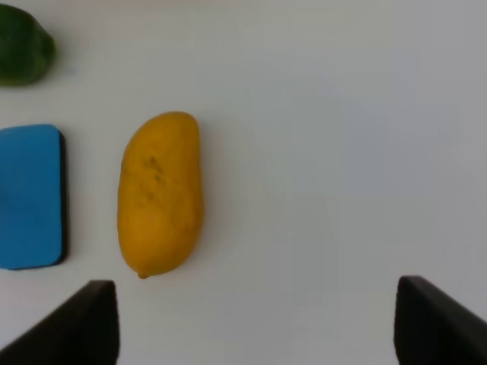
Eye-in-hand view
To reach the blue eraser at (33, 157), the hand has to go left.
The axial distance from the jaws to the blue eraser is two hundred thirty-eight millimetres.
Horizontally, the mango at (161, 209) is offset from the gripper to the left.
